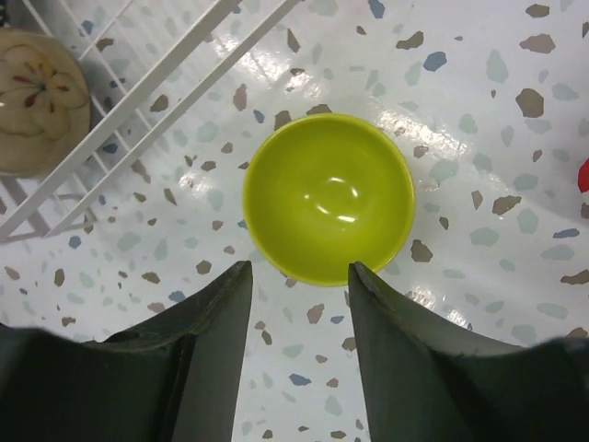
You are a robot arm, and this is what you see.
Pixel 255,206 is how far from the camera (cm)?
24.8 cm
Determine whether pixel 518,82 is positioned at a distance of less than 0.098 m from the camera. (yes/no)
No
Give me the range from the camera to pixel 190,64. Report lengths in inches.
11.6 in
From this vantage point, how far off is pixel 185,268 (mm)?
330 mm
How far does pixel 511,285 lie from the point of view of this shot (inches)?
10.6 in
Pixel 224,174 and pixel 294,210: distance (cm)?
7.7 cm
